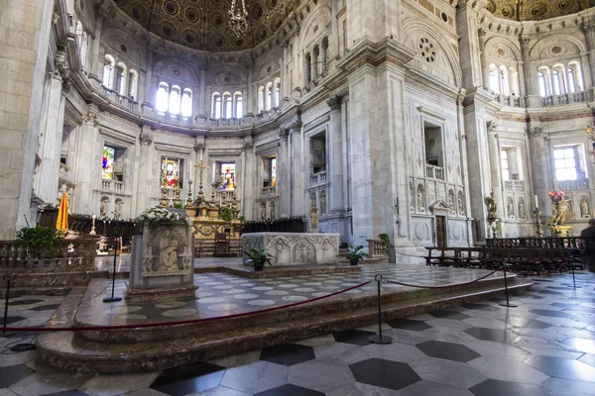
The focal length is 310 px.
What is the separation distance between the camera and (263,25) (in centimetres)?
2394

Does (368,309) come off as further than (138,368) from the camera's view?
Yes

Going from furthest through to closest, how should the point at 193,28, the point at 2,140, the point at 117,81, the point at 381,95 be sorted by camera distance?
the point at 193,28, the point at 117,81, the point at 381,95, the point at 2,140

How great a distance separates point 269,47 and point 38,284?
22377 mm

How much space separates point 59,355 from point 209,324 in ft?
4.43

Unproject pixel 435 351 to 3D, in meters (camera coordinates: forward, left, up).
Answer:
(3.13, -1.42, -1.58)

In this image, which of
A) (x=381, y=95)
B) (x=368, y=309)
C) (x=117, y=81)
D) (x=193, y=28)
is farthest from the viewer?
(x=193, y=28)

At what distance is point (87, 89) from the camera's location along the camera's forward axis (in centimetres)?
1702

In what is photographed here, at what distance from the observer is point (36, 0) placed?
816 centimetres

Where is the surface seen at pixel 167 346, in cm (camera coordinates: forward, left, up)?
(297, 127, -144)

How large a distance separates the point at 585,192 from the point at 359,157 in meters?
17.2

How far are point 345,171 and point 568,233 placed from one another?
15.8 meters

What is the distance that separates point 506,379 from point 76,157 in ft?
66.4

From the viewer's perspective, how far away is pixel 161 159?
74.2 feet

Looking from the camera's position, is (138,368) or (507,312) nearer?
(138,368)

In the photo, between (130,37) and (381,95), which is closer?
(381,95)

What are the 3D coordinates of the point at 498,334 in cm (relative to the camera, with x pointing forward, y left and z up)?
(369, -242, -165)

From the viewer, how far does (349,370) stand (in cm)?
269

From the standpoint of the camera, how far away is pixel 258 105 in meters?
24.5

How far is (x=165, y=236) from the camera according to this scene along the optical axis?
5078 mm

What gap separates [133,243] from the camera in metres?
5.02

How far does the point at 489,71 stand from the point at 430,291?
22.6m

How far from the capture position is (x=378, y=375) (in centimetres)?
259
